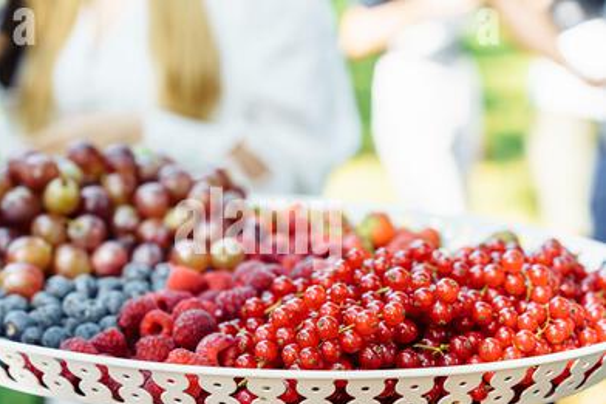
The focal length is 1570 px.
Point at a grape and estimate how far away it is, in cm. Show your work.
Location: (30, 251)
Endpoints: (8, 249), (51, 254)
Apparent size = √((51 - 8)² + (254 - 249)²) = 43 px
Actual size ≈ 2.3 cm
Distance from the camera = focal length × actual size / apparent size = 1570 × 2.3 / 43 = 84.0 cm
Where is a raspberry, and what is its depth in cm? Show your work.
Location: (257, 274)
Endpoints: (234, 276), (282, 271)
Apparent size = √((282 - 234)² + (276 - 271)²) = 48 px
Actual size ≈ 2.4 cm
Distance from the camera = focal length × actual size / apparent size = 1570 × 2.4 / 48 = 78.5 cm
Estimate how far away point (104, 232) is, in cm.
85.6
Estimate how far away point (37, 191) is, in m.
0.86
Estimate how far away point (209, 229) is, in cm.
85.4
